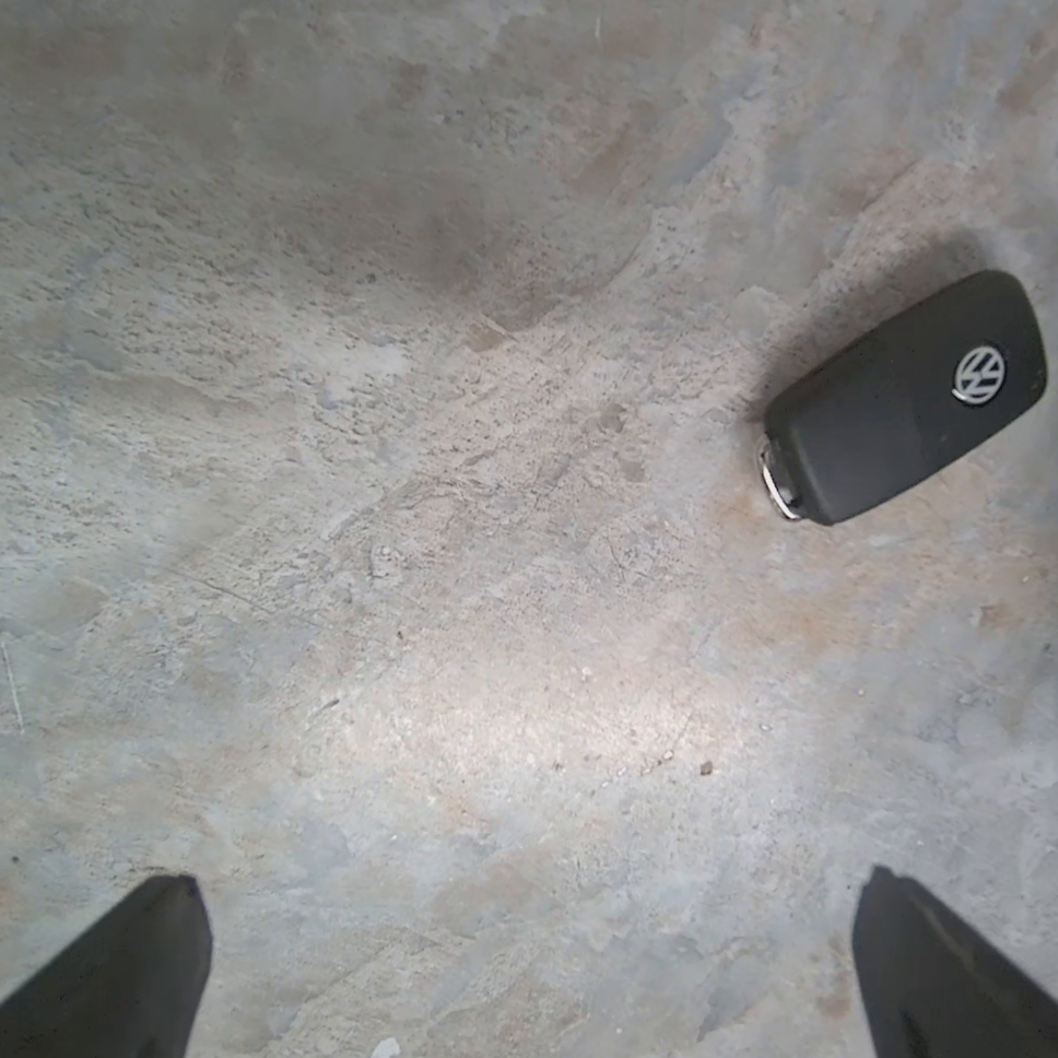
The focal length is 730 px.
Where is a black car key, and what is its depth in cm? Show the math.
Pixel: (939, 376)
Edge pixels: (767, 485), (1035, 320)
Span in pixels = sqrt((1035 - 767)^2 + (485 - 320)^2) = 315 px
Real span: about 6.6 cm
Distance = focal length * real span / span in pixels = 730 * 6.6 / 315 = 15.3 cm
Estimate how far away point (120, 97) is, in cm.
13.9
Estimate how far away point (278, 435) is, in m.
0.16
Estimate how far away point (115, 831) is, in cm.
17.5
